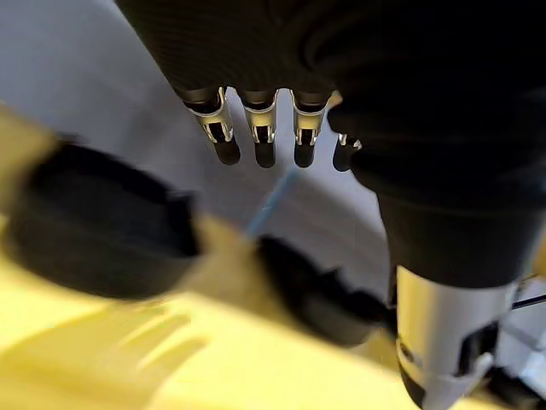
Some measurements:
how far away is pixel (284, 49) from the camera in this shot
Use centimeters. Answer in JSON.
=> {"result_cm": 6.1}
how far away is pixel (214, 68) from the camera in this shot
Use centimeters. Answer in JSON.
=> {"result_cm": 7.5}
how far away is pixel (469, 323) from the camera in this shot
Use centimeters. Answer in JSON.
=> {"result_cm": 6.0}
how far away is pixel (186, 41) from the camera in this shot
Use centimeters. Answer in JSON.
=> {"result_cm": 6.8}
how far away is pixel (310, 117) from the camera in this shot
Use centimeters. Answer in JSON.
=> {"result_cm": 14.7}
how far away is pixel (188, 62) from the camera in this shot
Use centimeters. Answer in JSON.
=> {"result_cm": 7.5}
